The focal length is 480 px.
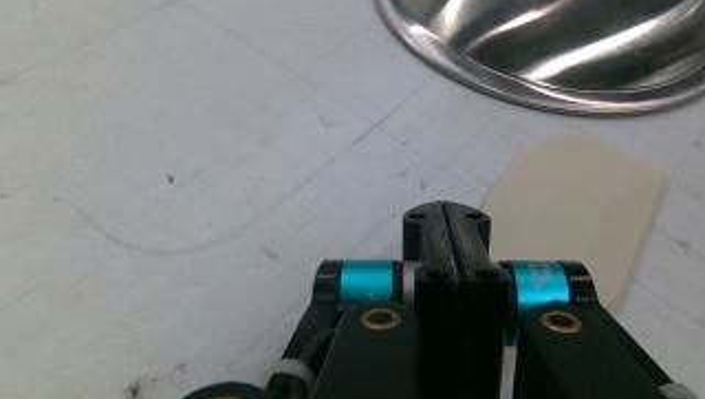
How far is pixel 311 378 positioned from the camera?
64 mm

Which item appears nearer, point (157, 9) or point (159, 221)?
point (159, 221)

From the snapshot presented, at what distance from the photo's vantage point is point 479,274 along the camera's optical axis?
0.07m

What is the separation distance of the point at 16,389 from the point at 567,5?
20.9cm

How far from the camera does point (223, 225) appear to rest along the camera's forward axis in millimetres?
130

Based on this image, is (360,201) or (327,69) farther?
(327,69)

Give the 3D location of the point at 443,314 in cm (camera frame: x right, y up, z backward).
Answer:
(1.4, -1.8, -7.3)

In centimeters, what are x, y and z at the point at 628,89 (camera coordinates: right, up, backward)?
(9.4, 3.8, -15.6)

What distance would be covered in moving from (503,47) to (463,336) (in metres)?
0.13

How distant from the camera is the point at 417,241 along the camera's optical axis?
0.09 meters

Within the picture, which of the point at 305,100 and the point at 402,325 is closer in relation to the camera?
the point at 402,325

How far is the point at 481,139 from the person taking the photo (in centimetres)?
14.8

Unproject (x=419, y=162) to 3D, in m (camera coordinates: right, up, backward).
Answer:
(0.020, 0.011, -0.143)

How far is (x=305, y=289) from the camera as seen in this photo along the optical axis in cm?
11.8

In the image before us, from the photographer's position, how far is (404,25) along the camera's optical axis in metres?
0.18

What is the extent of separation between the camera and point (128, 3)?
0.632 feet

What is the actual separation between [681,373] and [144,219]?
139mm

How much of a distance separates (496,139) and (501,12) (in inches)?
2.49

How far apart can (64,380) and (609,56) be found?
0.19 meters

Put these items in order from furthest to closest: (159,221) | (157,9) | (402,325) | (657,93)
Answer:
(157,9)
(657,93)
(159,221)
(402,325)

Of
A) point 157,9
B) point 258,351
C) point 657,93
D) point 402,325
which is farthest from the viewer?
point 157,9

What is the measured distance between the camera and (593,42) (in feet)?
0.56

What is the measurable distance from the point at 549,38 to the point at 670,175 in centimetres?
6.6
